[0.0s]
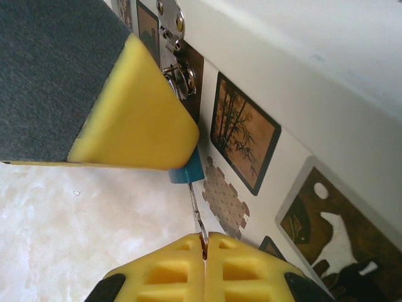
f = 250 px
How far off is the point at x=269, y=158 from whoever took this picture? ~63 millimeters
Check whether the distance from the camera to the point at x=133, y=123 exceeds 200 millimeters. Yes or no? No
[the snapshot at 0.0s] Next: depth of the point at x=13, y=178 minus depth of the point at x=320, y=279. ~157 millimeters
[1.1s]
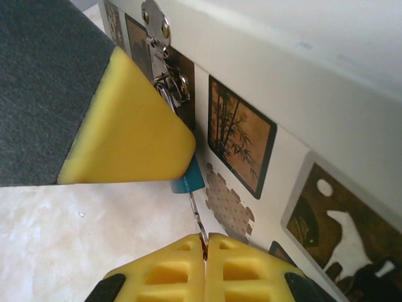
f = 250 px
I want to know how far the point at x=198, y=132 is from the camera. ~91 millimeters
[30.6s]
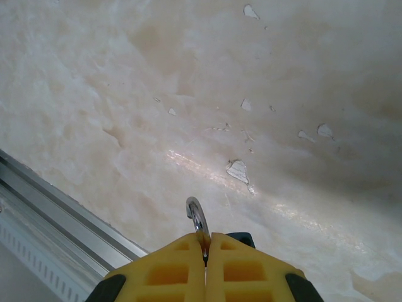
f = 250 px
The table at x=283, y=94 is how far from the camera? ~144 millimeters
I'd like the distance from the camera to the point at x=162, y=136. ~188 millimeters
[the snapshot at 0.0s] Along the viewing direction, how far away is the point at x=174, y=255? ~74 millimeters
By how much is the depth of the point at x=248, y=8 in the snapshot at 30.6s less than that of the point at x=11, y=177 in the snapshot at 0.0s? 72 millimeters
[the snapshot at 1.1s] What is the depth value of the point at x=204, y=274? ~65 millimeters
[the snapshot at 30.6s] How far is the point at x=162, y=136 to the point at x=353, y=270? ~148 millimeters
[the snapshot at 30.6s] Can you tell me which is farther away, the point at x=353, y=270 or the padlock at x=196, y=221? The point at x=353, y=270
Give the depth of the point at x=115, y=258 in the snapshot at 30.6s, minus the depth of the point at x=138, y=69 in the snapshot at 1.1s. 170 millimeters
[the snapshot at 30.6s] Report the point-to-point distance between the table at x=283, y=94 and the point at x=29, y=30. ~253 millimeters
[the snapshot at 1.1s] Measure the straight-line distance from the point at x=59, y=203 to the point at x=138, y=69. ~187 millimeters
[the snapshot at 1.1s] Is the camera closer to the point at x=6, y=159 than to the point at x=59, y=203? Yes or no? Yes
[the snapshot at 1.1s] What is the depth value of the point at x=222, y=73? ~64 millimeters
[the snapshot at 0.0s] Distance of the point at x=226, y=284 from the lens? ~60 millimeters
